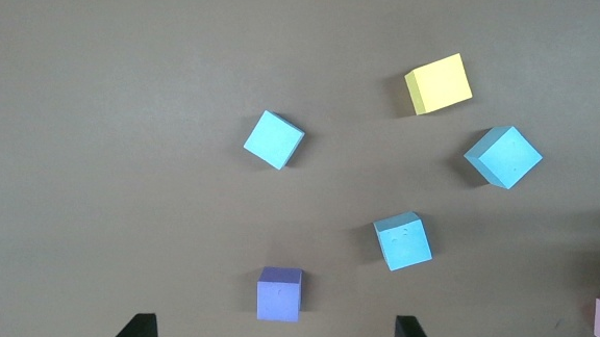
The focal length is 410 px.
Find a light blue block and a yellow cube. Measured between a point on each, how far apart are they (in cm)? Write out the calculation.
Light blue block: pixel (273, 140), depth ≈ 55.0 cm
Yellow cube: pixel (438, 85), depth ≈ 52.6 cm
Gap in the image plane ≈ 22.8 cm
Depth gap = 55.0 − 52.6 = 2.4 cm
Total distance = √(gap in the image plane² + depth gap²) = √(22.8² + 2.4²) = 22.9 cm
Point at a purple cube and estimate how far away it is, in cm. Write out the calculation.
Position in the image: (278, 286)
Edge pixels: (277, 320), (280, 267)
Span in pixels = √((280 − 277)² + (320 − 267)²) = 53 px
Physical span ≈ 7.9 cm
Depth = focal length × physical span / span in pixels = 410 × 7.9 / 53 = 61.1 cm
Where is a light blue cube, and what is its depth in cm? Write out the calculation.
Position in the image: (502, 155)
Edge pixels: (484, 136), (521, 176)
Span in pixels = √((521 − 484)² + (176 − 136)²) = 54 px
Physical span ≈ 7.3 cm
Depth = focal length × physical span / span in pixels = 410 × 7.3 / 54 = 55.4 cm
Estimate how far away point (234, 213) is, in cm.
63.1
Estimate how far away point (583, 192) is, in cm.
59.2
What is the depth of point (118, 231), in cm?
64.7
